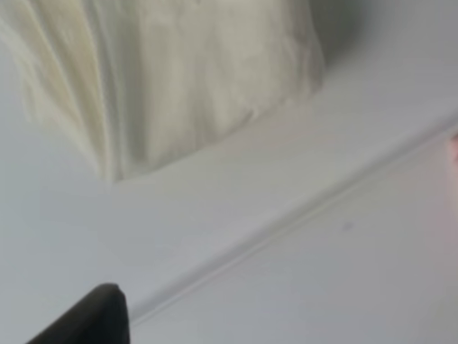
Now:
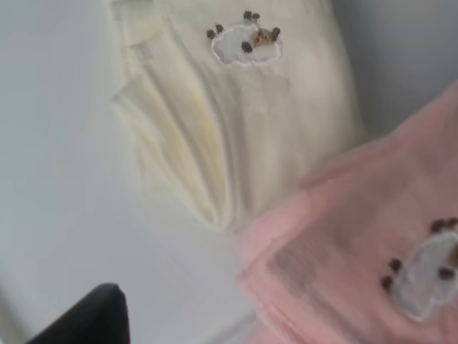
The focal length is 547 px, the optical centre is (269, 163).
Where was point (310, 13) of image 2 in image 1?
out of view
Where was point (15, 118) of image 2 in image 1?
out of view
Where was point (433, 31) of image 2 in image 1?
out of view
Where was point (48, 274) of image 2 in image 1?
out of view
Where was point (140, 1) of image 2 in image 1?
out of view
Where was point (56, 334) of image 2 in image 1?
on the gripper
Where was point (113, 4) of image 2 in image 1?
out of view
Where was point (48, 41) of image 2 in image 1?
out of view
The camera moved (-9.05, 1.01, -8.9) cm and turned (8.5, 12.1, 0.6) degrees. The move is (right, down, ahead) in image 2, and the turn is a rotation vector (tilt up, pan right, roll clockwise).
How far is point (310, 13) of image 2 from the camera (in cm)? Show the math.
Same point in image 1: out of view, so can't triangulate
Estimated depth ~ 32.5 cm
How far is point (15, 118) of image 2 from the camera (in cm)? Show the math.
Same point in image 1: out of view, so can't triangulate
Estimated depth ~ 32.7 cm
